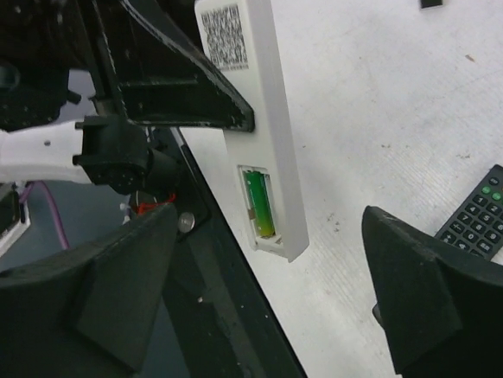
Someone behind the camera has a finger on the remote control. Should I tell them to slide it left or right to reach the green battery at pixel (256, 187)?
left
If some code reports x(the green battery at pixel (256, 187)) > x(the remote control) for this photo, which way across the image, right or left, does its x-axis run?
left
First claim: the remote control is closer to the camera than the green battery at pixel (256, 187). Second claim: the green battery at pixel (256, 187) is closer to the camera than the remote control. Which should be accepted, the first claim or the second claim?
the second claim
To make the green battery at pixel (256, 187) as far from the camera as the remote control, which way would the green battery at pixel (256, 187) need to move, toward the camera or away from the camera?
away from the camera
